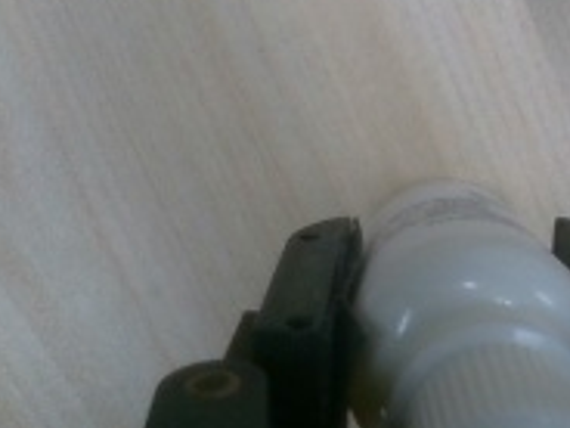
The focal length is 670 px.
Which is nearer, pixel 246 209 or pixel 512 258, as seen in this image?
pixel 512 258

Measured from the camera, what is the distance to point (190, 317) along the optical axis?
0.12m

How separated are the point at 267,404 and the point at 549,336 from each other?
0.101ft

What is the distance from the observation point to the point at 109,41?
0.12 metres

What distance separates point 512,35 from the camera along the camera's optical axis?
0.11 m

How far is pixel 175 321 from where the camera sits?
0.413 feet

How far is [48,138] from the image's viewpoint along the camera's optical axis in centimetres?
12.0

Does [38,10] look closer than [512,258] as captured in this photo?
No

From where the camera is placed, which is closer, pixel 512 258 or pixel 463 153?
pixel 512 258

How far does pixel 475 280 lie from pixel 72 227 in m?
0.08

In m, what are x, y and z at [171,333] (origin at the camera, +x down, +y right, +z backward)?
(0.022, -0.020, -0.126)

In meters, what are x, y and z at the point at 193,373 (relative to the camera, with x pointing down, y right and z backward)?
(0.017, -0.010, -0.075)

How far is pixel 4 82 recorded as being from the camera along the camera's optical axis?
118 mm

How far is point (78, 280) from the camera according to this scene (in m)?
0.13

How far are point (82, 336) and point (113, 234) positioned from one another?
21 millimetres

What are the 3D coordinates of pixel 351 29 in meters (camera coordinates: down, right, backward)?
(-0.030, 0.011, -0.111)

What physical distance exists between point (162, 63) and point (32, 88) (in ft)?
0.07

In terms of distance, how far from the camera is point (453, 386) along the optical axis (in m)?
0.07

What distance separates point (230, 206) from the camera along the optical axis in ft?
0.39

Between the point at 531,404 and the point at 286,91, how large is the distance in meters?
0.07

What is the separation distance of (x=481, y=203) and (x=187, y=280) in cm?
5.5
